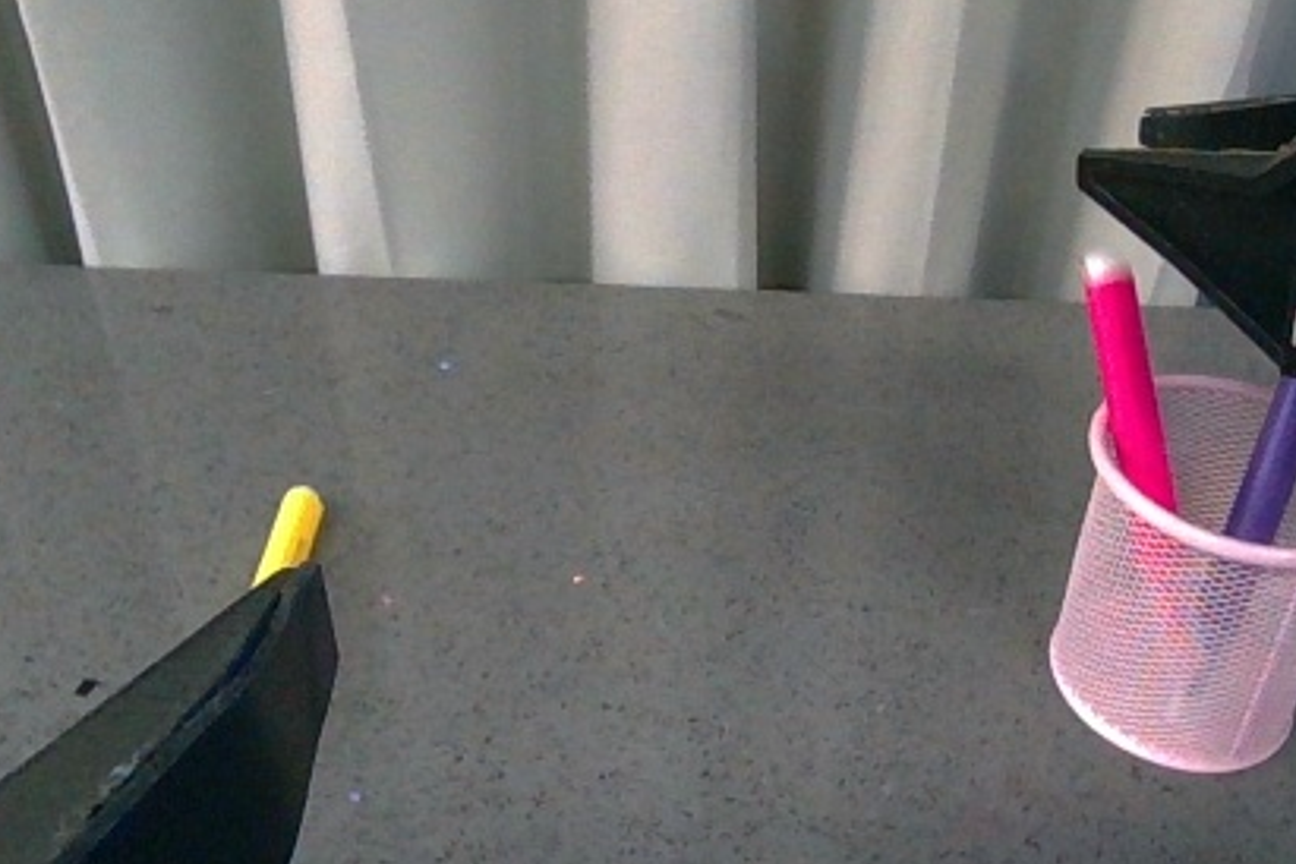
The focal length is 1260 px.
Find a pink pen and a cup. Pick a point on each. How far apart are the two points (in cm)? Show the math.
Pink pen: at (1108, 279), depth ~ 35.9 cm
Cup: at (1187, 641), depth ~ 37.6 cm
Offset in the image plane ~ 11.2 cm
Depth offset = 37.6 - 35.9 = 1.7 cm
Total distance = sqrt(offset in the image plane**2 + depth offset**2) = sqrt(11.2**2 + 1.7**2) = 11.3 cm
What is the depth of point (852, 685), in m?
0.428
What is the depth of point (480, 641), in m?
0.440
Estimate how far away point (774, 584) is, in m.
0.472
